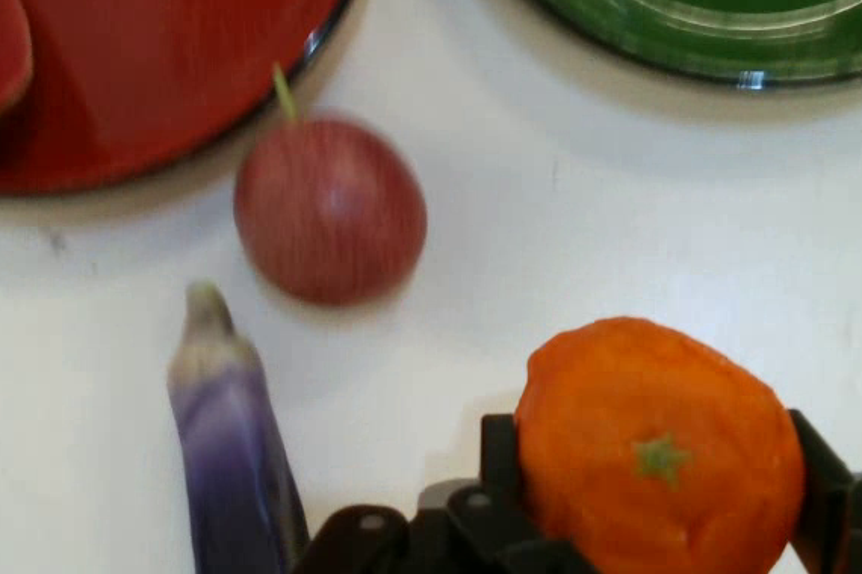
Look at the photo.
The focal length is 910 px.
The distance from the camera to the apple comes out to twenty-eight centimetres.
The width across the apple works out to six centimetres.
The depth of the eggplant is twenty-nine centimetres.
